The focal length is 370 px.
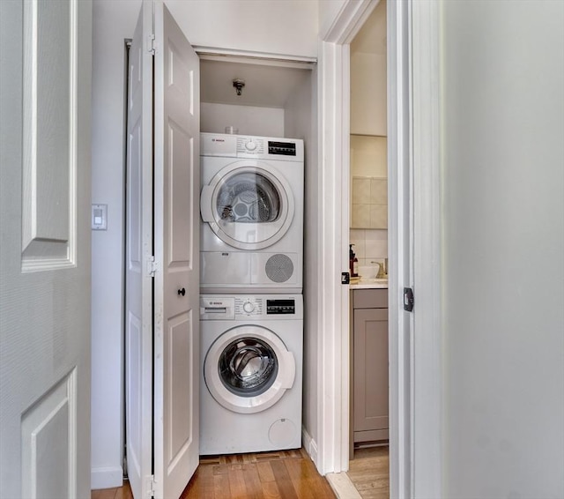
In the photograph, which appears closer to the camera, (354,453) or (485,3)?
(485,3)

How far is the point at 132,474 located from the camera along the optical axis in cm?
167

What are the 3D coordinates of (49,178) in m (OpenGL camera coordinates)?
(-0.38, 0.11, -0.59)

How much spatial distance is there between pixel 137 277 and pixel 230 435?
108 centimetres

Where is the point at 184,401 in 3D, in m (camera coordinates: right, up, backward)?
(-0.46, -0.72, -1.73)

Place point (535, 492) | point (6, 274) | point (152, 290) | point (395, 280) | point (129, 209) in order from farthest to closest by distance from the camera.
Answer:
1. point (129, 209)
2. point (152, 290)
3. point (395, 280)
4. point (535, 492)
5. point (6, 274)

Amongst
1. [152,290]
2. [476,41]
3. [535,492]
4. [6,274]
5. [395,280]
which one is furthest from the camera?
[152,290]

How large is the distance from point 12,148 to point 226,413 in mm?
1868

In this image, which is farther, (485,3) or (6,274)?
(485,3)

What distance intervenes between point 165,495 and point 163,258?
38.5 inches

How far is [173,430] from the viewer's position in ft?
5.24

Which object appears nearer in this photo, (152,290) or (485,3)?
(485,3)

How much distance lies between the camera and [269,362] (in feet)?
7.06

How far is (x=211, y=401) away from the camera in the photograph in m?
2.01

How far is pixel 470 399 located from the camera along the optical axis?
0.79 metres

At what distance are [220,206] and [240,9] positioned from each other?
1029mm

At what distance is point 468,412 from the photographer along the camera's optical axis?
2.61 feet

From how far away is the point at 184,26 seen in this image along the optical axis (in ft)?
6.09

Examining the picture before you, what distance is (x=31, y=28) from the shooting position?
0.53 meters

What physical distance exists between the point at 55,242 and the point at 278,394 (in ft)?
5.54

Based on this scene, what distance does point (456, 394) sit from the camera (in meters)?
0.83

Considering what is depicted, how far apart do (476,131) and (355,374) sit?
1492mm

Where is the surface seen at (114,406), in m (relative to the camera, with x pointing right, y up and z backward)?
(-0.82, -0.77, -1.79)
